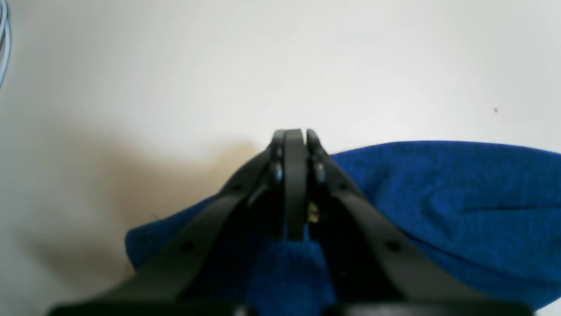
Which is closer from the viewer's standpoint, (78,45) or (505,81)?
(505,81)

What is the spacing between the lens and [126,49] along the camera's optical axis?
0.669ft

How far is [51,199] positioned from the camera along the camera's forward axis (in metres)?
0.197

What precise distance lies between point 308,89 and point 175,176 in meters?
0.104

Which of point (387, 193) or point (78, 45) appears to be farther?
point (78, 45)

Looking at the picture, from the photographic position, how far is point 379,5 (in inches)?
6.56

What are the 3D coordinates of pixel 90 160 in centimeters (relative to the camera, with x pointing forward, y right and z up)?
(19.5, -13.7, -0.2)

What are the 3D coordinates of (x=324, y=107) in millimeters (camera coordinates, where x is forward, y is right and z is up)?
(164, 28, 32)

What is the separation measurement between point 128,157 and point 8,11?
0.199m

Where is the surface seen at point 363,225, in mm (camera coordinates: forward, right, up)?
(67, 22, -18)

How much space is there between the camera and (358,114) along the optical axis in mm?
159

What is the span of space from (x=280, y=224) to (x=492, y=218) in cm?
11.5

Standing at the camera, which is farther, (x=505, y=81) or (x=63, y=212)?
(x=63, y=212)

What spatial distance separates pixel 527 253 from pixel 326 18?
176 mm

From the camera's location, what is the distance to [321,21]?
173 millimetres

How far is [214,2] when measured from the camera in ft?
0.632

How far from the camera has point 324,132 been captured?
16.2 centimetres

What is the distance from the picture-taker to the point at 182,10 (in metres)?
0.198

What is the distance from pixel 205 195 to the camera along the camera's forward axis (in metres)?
0.170

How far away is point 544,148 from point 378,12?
12.4 centimetres

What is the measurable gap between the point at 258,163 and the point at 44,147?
20.2 centimetres
